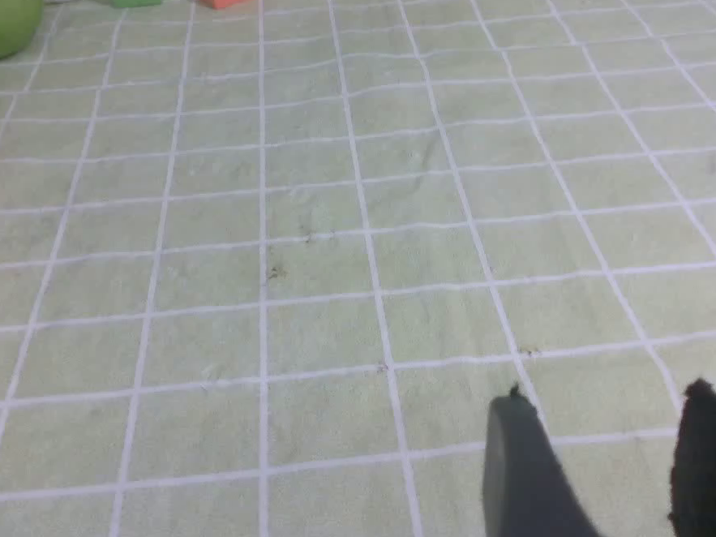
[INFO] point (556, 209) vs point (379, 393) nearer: Point (379, 393).
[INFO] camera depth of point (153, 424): 10.4 inches.
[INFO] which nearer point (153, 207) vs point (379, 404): Point (379, 404).
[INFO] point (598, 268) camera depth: 12.4 inches.
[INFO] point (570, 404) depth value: 10.5 inches.
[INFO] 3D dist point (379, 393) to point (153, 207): 6.2 inches.
